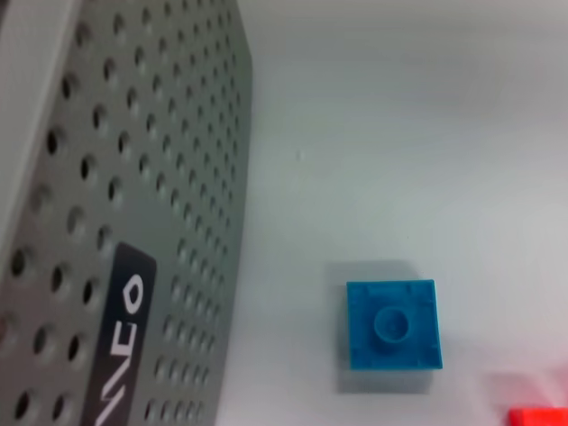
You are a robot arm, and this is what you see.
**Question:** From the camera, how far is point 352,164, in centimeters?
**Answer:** 23.4 centimeters.

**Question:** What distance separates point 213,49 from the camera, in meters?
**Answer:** 0.175 meters.

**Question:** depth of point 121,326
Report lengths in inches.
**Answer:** 4.5 inches.

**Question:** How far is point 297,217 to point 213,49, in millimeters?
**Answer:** 82 millimeters.

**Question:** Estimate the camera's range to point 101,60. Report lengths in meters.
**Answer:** 0.100 meters.

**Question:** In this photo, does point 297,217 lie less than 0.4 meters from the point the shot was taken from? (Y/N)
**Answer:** Y.

